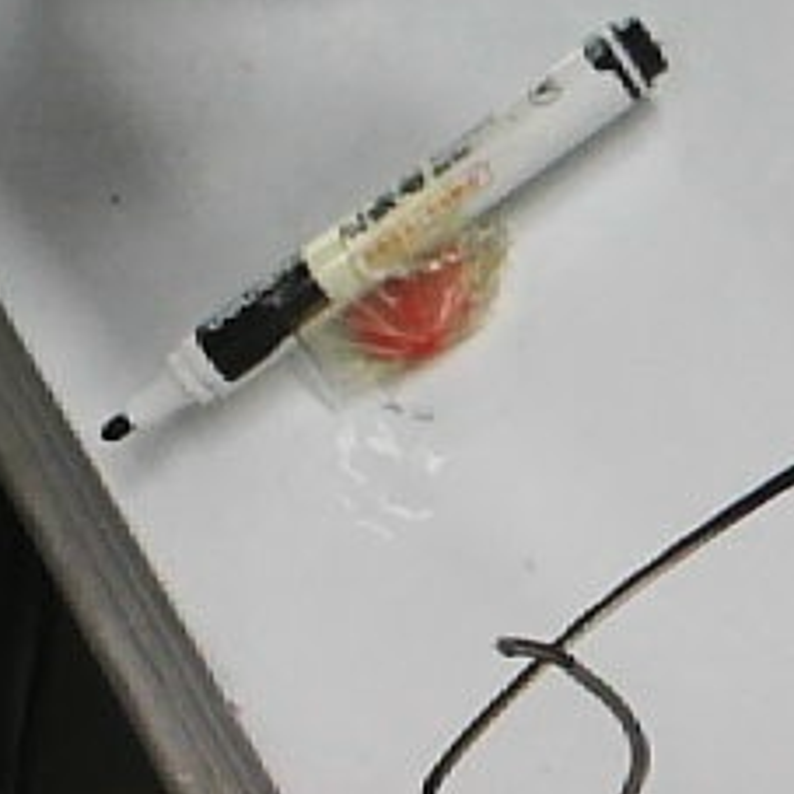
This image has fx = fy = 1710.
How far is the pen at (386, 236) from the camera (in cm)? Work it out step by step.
True span ≈ 14.5 cm
Opposite edges: (112, 439), (652, 40)
Span in the image = sqrt((652 - 112)^2 + (439 - 40)^2) = 671 px
Depth = focal length * true span / span in the image = 1710 * 14.5 / 671 = 37.0 cm
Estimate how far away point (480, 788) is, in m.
0.338
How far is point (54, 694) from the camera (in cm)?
64.2
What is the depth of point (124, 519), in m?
0.381
